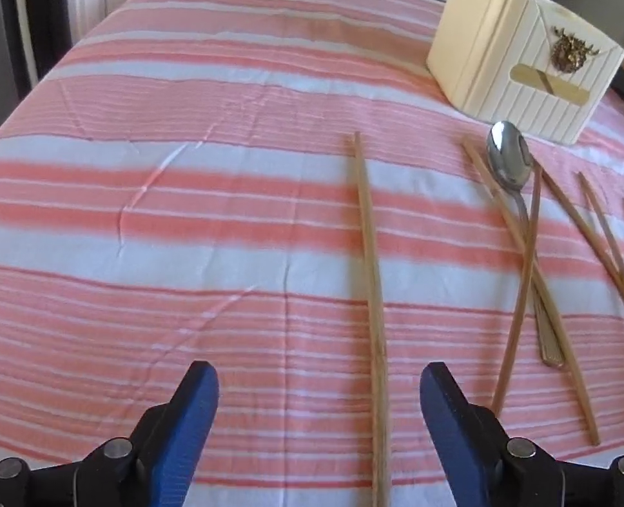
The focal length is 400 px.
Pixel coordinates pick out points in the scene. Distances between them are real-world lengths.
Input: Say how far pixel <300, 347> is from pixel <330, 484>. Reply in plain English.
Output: Measured in 3D, the distance from pixel <300, 347> to pixel <330, 484> is 5.7 cm.
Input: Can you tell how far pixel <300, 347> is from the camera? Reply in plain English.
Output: Pixel <300, 347> sits 16.0 cm from the camera.
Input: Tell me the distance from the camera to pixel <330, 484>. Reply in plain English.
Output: Pixel <330, 484> sits 12.5 cm from the camera.
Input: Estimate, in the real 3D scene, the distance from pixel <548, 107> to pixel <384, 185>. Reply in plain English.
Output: The distance separating pixel <548, 107> and pixel <384, 185> is roughly 21.4 cm.
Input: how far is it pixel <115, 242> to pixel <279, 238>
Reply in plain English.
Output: Between pixel <115, 242> and pixel <279, 238>, the distance is 8.1 cm.
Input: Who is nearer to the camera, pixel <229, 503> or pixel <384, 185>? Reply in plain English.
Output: Checking pixel <229, 503> against pixel <384, 185>, the one with less depth is pixel <229, 503>.
